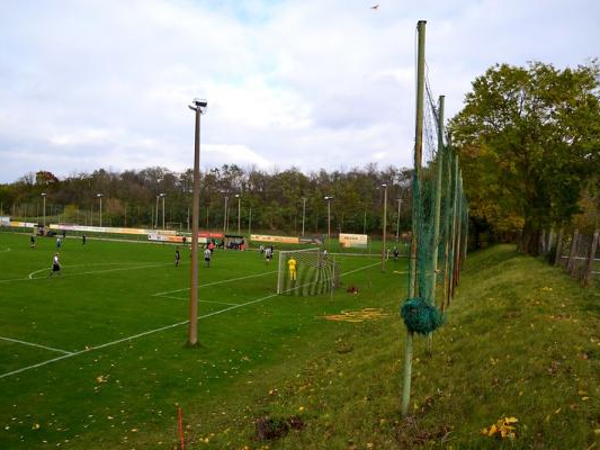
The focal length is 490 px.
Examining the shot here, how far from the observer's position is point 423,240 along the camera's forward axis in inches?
262

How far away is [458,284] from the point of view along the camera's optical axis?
2242cm

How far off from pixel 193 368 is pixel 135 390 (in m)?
1.98

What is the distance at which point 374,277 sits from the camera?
121ft

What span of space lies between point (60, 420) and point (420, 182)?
8.10 metres

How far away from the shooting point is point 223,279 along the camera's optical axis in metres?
31.7

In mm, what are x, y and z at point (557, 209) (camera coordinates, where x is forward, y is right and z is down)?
(24353, 12746, -748)

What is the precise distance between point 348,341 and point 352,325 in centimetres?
309

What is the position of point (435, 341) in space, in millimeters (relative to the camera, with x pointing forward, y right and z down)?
(10421, 2865, 2474)

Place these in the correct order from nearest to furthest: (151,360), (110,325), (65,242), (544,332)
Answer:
(544,332)
(151,360)
(110,325)
(65,242)

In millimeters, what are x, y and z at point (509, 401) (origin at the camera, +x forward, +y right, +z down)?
(6568, 2795, 2353)

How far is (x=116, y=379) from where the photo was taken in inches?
460

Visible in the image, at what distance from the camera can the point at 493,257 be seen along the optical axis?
106 ft

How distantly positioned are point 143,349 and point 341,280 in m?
21.0

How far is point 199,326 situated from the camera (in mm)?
17619

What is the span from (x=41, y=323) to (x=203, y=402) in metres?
9.46

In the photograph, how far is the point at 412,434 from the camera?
641 centimetres

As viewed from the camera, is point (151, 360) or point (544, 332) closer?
point (544, 332)

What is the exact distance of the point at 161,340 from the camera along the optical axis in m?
15.5

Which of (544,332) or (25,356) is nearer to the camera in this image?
(544,332)

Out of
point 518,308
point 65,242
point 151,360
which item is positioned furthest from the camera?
point 65,242

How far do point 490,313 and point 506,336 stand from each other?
239 centimetres

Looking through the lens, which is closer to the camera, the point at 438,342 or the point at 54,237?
the point at 438,342
